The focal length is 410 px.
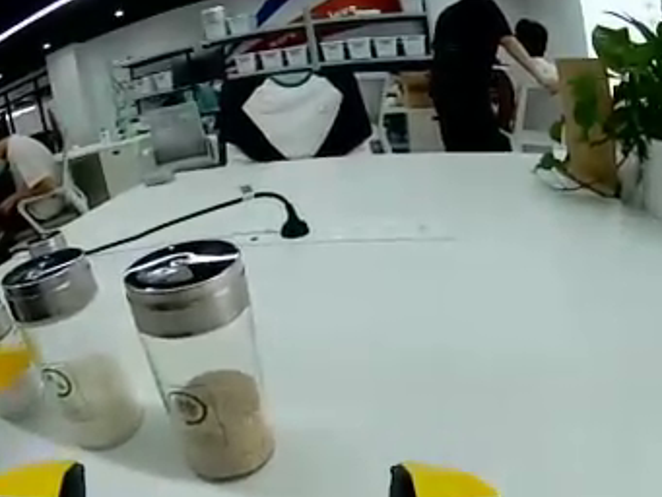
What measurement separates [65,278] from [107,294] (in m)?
0.270

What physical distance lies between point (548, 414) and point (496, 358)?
6.5cm

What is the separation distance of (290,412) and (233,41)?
539.0 cm

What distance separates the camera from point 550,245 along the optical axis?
45.5 centimetres

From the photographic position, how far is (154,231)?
0.622 metres

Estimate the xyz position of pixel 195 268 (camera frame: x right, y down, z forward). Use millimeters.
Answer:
(-55, 8, 161)

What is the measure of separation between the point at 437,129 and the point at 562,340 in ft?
8.298

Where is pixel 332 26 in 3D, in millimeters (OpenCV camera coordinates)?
(155, -2703, 4500)

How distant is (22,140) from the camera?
5.572 ft

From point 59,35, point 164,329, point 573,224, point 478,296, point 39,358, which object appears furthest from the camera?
point 59,35

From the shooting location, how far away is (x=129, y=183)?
317.4cm

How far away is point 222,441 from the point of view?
17.9cm

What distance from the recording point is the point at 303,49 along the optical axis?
15.158ft

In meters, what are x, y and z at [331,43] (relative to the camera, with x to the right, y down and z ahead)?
(0.110, -2.429, 4.466)

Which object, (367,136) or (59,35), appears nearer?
(367,136)

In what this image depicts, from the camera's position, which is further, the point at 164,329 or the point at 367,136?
the point at 367,136

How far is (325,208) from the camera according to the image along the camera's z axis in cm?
63.6

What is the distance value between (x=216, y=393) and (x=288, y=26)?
5258mm

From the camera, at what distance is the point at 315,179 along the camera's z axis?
2.719ft

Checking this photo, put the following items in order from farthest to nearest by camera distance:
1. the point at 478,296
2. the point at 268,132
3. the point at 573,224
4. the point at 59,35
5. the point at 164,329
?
the point at 59,35 > the point at 268,132 > the point at 573,224 > the point at 478,296 > the point at 164,329

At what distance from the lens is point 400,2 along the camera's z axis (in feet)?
13.936

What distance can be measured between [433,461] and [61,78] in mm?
6386

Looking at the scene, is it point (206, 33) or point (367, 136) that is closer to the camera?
point (367, 136)
